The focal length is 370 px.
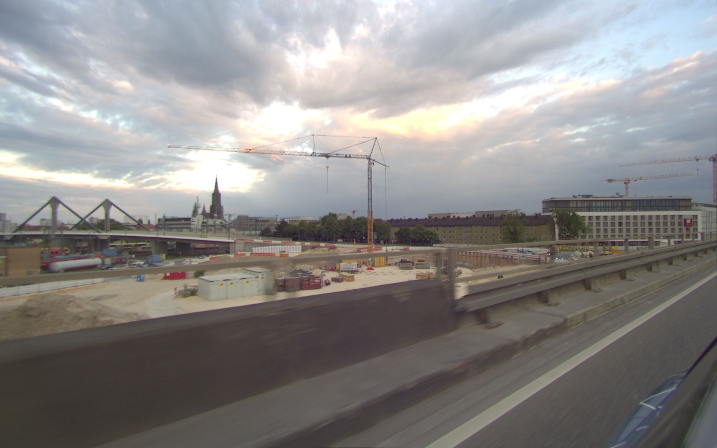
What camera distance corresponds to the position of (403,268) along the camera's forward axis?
79.5 meters

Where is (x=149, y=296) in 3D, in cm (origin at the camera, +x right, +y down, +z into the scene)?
(-3280, 1192, 5954)

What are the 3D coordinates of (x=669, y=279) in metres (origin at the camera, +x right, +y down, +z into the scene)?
(7.80, 1.43, 9.17)

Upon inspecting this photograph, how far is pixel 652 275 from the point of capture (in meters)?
9.36

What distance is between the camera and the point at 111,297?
201 ft

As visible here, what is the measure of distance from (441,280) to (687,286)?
52292 millimetres

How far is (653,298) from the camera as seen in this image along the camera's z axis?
7.36m

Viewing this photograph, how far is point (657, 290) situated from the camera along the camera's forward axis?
8.24 metres

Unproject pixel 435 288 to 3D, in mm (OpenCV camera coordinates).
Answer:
(11831, 9671, 53833)

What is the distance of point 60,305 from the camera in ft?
103

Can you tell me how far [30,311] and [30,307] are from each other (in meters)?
0.39

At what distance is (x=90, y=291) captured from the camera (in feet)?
249

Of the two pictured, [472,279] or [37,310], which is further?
[472,279]

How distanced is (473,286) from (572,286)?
2196 inches

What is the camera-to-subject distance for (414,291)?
5172 centimetres

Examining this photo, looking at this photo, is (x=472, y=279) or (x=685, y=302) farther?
(x=472, y=279)

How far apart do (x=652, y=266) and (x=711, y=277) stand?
1.54 m

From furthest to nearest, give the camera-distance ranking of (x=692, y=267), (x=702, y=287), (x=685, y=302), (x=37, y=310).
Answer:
(x=37, y=310)
(x=692, y=267)
(x=702, y=287)
(x=685, y=302)

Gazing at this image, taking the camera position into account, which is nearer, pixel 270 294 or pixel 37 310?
pixel 37 310

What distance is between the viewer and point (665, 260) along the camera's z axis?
11.8 meters

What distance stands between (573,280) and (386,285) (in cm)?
5299

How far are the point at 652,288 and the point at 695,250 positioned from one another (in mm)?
10097

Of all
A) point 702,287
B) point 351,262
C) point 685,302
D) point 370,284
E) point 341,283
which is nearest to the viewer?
point 685,302
